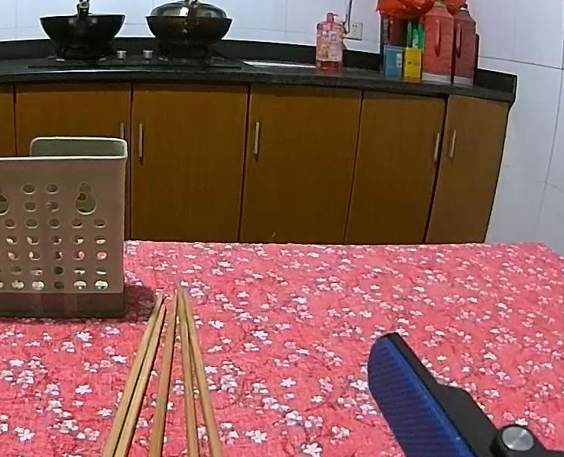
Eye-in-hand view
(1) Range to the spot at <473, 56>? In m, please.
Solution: 1.966 m
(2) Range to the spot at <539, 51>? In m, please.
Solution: 1.644 m
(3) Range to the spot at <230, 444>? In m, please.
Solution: 0.274 m
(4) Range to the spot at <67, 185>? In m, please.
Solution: 0.326 m
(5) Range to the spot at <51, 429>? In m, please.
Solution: 0.252 m
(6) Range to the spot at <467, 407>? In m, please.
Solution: 0.089 m
